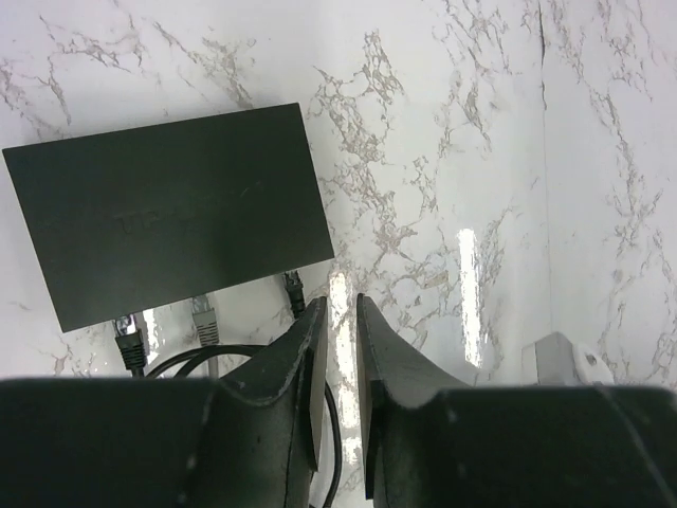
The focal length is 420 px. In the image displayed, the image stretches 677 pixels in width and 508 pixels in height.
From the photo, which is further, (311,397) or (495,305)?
(495,305)

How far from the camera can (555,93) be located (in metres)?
0.35

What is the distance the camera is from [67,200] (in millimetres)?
217

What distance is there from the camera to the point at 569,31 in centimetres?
35.0

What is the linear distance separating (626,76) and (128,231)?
1.411 feet

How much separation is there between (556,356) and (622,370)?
0.809 ft

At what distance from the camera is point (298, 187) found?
25.7 centimetres

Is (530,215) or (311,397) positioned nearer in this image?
(311,397)

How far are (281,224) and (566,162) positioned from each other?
0.26 meters

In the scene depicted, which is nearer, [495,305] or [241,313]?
[241,313]

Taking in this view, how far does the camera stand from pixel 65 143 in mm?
215

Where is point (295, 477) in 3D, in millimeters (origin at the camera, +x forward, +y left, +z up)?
(64, 8, -34)

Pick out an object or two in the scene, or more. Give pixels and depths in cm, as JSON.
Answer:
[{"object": "switch", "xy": [175, 212], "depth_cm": 23.4}]

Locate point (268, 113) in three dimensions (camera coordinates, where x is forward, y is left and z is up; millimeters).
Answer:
(248, 46, 85)

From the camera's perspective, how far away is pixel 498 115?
0.33 metres

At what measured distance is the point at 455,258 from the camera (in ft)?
1.07

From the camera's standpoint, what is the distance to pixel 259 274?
0.824 feet

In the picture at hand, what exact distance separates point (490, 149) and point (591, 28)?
15.4 centimetres
